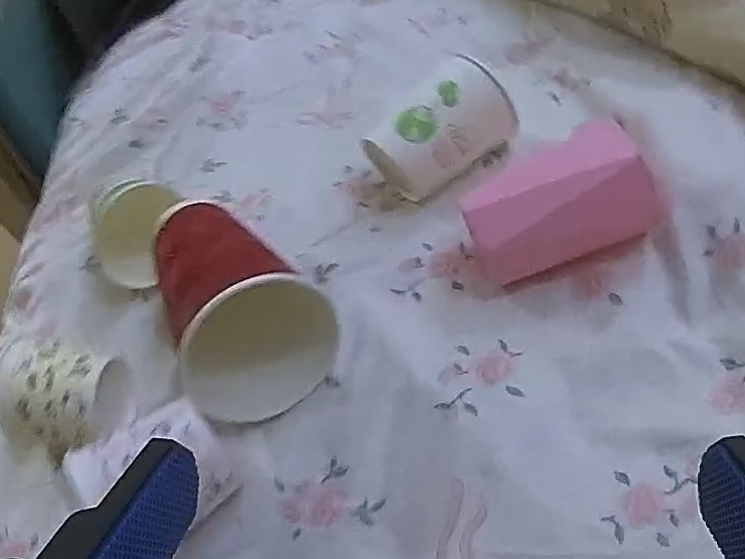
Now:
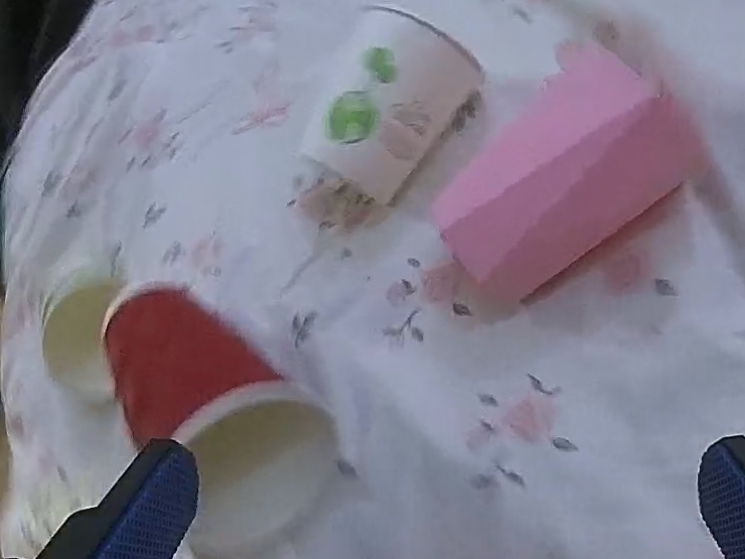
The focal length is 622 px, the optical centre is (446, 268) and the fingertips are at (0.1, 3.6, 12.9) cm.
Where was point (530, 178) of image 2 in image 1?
[541, 189]
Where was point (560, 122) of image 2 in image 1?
[570, 160]
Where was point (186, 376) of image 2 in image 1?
[232, 263]
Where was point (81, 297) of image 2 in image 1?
[146, 193]
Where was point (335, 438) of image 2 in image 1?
[333, 355]
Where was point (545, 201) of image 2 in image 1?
[547, 208]
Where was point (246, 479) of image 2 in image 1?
[249, 371]
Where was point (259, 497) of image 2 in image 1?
[254, 389]
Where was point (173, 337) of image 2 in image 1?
[224, 237]
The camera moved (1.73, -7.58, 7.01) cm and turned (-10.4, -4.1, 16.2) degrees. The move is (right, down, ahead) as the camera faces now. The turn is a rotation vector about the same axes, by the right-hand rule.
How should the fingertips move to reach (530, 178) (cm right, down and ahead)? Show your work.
Same point in image 1: (541, 189)
Lens distortion: small
Without the rotation = (541, 189) rotated by (10.4, 4.1, -16.2) degrees = (548, 38)
Shift in y = 38 − 178 = -140 px
Pixels from centre = 38 − 268 = -230 px
Depth = (focal length × move down − pixels from centre × move ahead) / shift = (622 × (-7.58) − (-230) × 7.01) / (-140) = (-4714.76 − (-1612.3)) / (-140) = -3102.46 / (-140) = 22.2 cm
Right of the camera = (x − centre x) × depth / focal length = (530 − 446) × 22.2 / 622 = 3.0 cm
Down from the camera = (y − centre y) × depth / focal length = (178 − 268) × 22.2 / 622 = -3.2 cm
Offset = (right, down, depth) − fingertips = (3.0, -3.2, 22.2) − (0.1, 3.6, 12.9) = (2.9, -6.8, 9.3) cm
If I closed now, would that point be between the fingertips? no
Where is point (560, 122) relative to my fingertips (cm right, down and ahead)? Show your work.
Same point in image 1: (570, 160)
Lens distortion: small
Without the rotation = (570, 160) rotated by (10.4, 4.1, -16.2) degrees = (570, -3)
Shift in y = -3 − 122 = -125 px
Pixels from centre = -3 − 268 = -271 px
Depth = (focal length × move down − pixels from centre × move ahead) / shift = (622 × (-7.58) − (-271) × 7.01) / (-125) = (-4714.76 − (-1899.71)) / (-125) = -2815.05 / (-125) = 22.5 cm
Right of the camera ≈ 4.2 cm
Down from the camera ≈ -5.5 cm
Offset = (right, down, depth) − fingertips = (4.2, -5.5, 22.5) − (0.1, 3.6, 12.9) = (4.1, -9.1, 9.6) cm
If I closed now, would that point be between the fingertips? no
